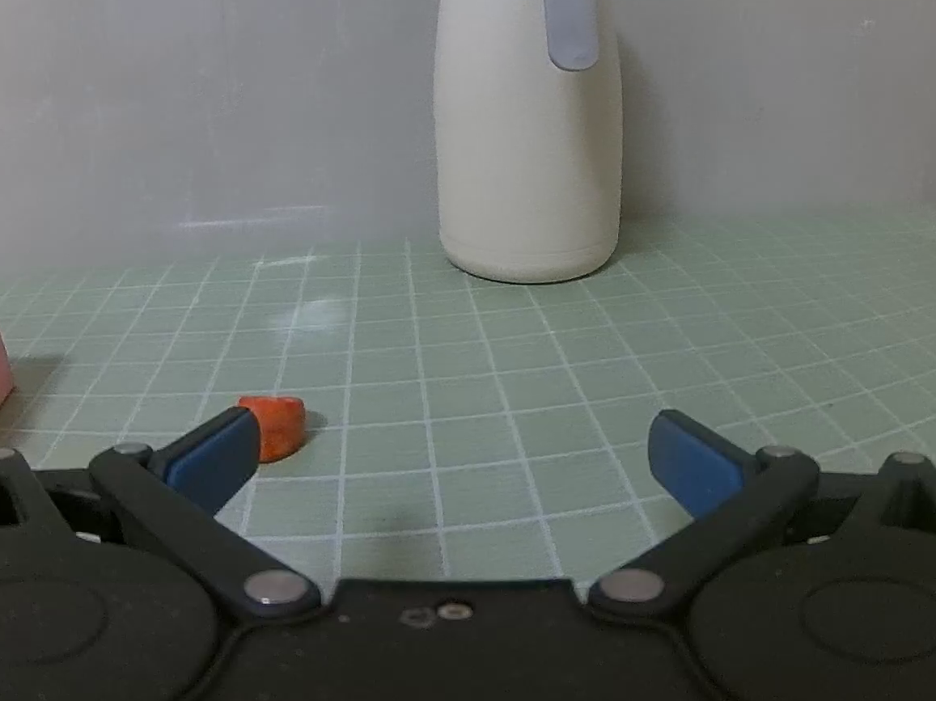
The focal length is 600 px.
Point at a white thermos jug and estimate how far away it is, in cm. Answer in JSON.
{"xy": [527, 57], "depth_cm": 33.2}
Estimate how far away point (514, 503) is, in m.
0.213
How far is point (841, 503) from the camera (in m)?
0.075
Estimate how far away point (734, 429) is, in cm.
24.1
